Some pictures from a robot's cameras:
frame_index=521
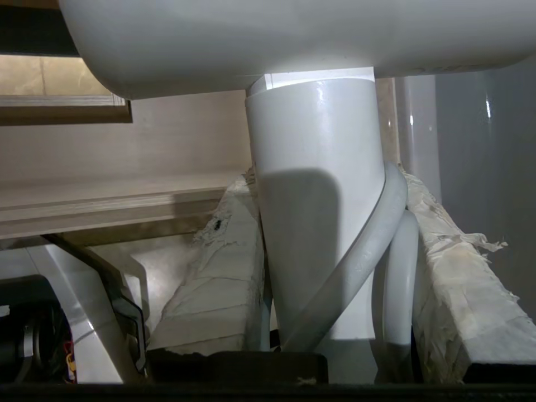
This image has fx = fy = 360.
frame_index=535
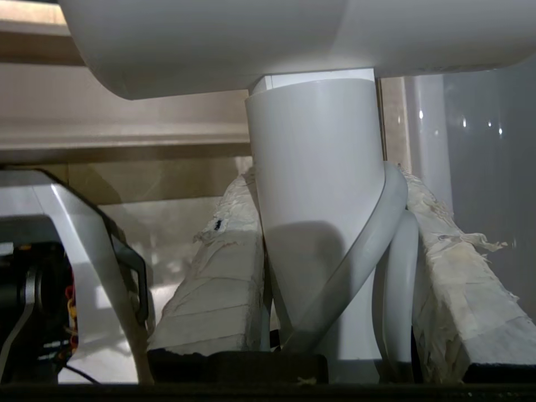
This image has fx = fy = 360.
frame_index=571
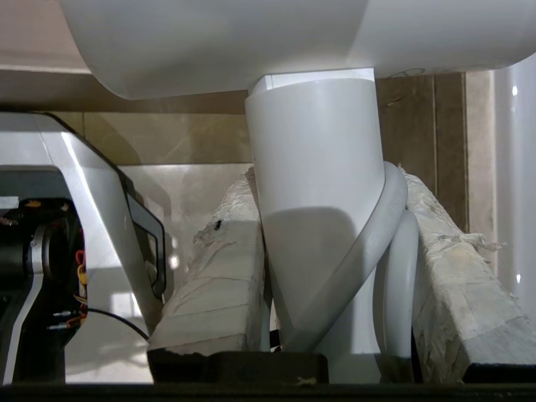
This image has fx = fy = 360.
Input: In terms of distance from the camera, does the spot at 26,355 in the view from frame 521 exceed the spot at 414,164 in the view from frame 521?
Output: Yes
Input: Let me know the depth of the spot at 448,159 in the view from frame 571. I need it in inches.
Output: 18.8 inches
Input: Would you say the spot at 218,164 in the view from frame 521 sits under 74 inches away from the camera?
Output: Yes
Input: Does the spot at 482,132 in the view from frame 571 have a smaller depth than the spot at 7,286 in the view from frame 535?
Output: Yes
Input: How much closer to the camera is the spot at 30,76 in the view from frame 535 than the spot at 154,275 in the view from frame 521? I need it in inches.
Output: 12.7 inches
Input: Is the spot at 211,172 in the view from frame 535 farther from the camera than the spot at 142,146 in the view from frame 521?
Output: Yes
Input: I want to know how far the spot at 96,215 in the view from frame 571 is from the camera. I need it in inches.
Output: 25.3 inches
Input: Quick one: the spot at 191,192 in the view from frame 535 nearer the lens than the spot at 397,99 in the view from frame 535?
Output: No
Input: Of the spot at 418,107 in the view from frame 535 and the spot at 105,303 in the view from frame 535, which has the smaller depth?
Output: The spot at 418,107 in the view from frame 535
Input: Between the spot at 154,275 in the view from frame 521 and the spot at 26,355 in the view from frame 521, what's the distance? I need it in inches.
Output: 12.7 inches
